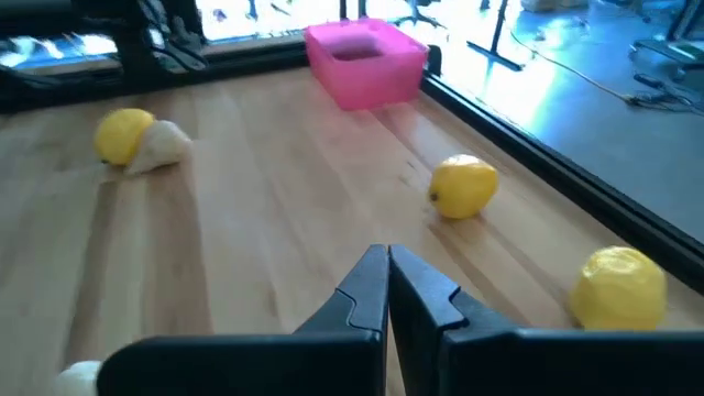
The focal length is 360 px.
Q: Tell me the coordinates of the lemon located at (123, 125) in the camera's frame of reference, where the axes are x right, y down, z forward, in cm.
A: [-23.6, -7.4, 35.4]
